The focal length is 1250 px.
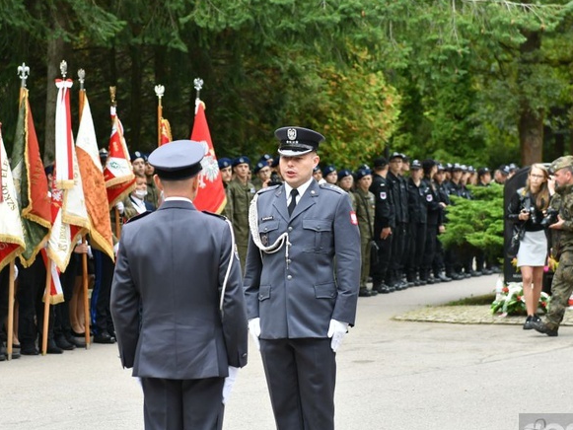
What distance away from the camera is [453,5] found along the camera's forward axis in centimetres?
1754

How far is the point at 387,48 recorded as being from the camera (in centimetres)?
1756

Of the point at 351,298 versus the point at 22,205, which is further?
the point at 22,205

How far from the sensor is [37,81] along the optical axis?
21.3 meters

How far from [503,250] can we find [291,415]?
1131 cm

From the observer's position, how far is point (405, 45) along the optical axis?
17.8m

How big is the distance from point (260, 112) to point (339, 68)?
14.0 feet

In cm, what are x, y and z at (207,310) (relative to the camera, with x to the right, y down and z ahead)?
(-37, 45, 587)

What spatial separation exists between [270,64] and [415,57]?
3986 millimetres

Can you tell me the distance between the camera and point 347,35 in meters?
17.2

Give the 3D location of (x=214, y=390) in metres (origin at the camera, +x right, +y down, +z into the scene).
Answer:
(-0.34, 0.83, 5.92)

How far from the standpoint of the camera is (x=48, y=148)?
1774 centimetres

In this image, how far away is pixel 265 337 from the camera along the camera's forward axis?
22.7ft

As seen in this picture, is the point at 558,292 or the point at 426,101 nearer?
the point at 558,292

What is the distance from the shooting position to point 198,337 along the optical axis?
5828 mm

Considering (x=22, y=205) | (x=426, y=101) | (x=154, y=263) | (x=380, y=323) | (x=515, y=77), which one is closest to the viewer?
(x=154, y=263)

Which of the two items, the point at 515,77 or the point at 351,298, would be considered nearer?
the point at 351,298

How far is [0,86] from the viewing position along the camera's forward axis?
20002 mm

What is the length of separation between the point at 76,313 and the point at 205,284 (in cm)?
853

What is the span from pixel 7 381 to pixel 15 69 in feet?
32.2

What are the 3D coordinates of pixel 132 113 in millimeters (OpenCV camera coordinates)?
(-2717, -1785, 22087)

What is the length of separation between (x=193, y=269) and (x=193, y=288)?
0.29 ft

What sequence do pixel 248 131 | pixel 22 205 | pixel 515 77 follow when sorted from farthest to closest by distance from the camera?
pixel 515 77 > pixel 248 131 > pixel 22 205
